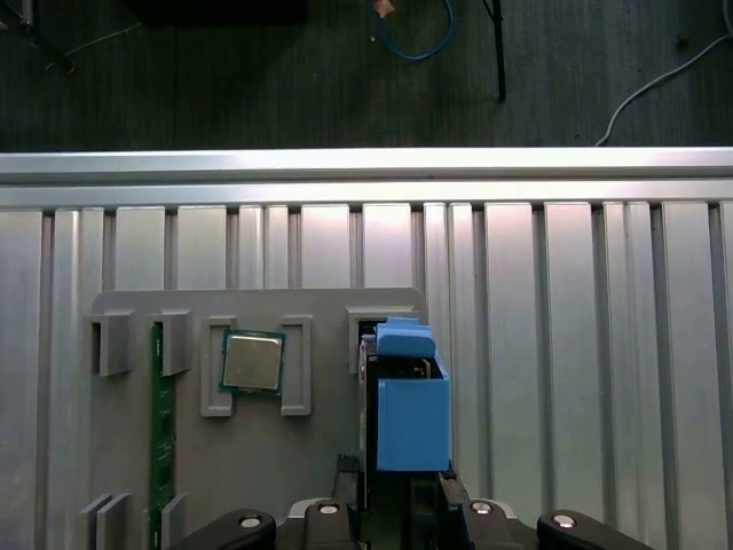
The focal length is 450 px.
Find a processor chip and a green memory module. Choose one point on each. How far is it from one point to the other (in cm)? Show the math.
Processor chip: pixel (252, 363), depth ≈ 26.5 cm
Green memory module: pixel (164, 424), depth ≈ 26.0 cm
Offset across the image ≈ 6.1 cm
Depth offset = 26.5 - 26.0 = 0.5 cm
Distance = √(offset across the image² + depth offset²) = √(6.1² + 0.5²) = 6.1 cm
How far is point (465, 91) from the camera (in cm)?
115.6
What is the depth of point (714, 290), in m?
0.297
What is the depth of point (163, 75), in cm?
113.9
